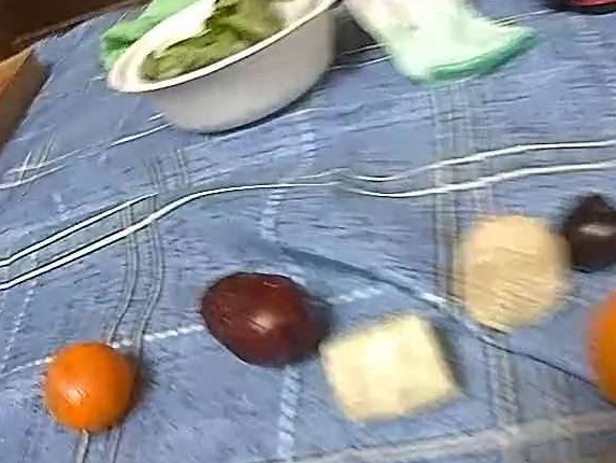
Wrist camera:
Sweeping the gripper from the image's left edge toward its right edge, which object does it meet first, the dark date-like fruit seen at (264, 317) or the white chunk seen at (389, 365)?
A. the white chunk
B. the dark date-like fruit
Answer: B
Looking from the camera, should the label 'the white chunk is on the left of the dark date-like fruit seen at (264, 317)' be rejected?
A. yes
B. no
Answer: A
